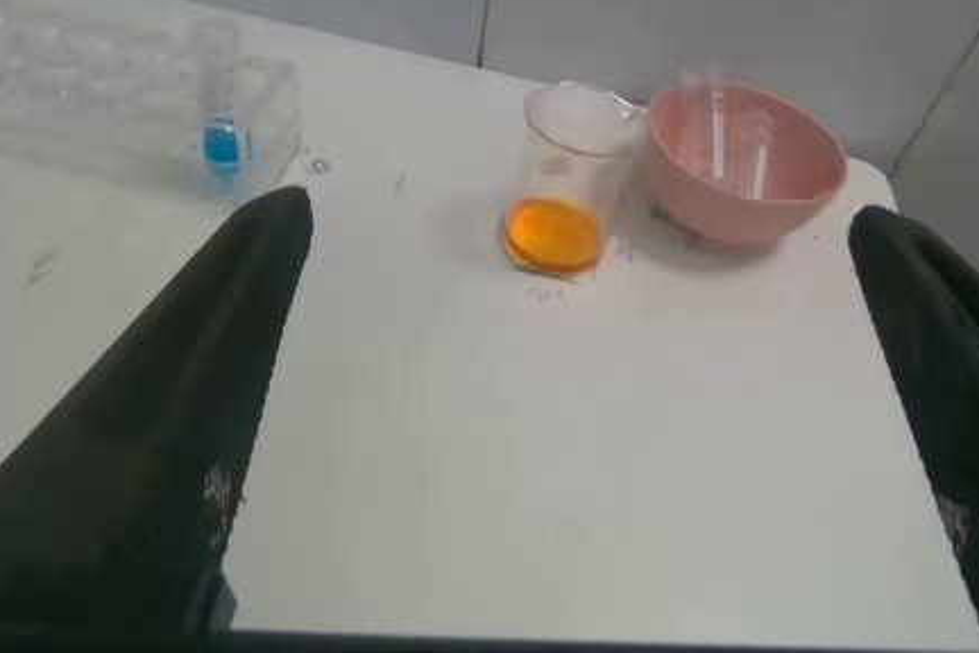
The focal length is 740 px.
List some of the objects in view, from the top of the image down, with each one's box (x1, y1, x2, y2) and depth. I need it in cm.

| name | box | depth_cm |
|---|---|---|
| clear plastic beaker | [503, 84, 644, 277] | 50.3 |
| pink bowl | [644, 86, 848, 247] | 56.1 |

